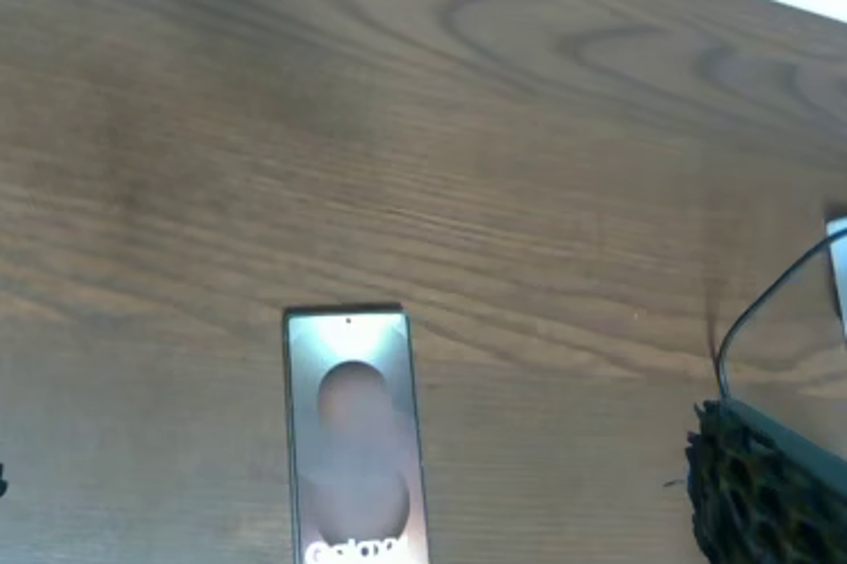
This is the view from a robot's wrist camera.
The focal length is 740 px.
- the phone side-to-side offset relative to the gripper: 1.8 cm right
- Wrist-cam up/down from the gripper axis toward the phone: down
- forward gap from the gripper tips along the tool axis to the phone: 23.6 cm
